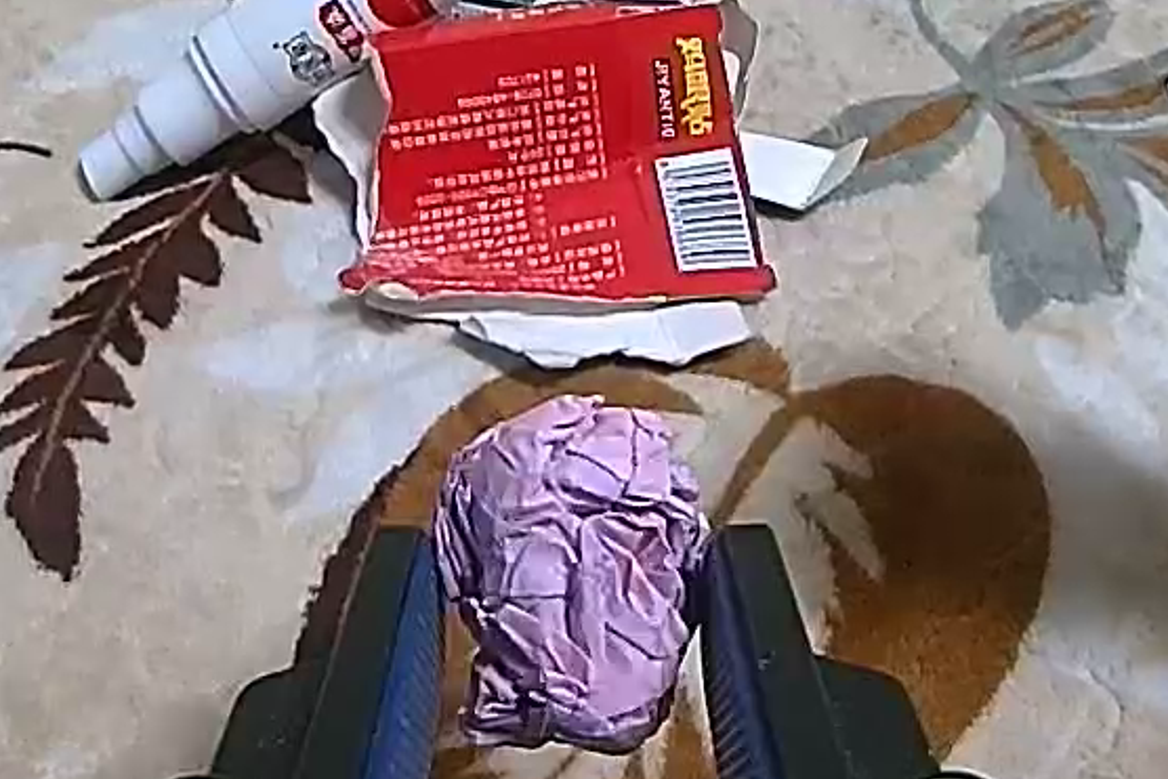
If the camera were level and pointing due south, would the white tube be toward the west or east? East.
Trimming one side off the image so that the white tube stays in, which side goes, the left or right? Right.
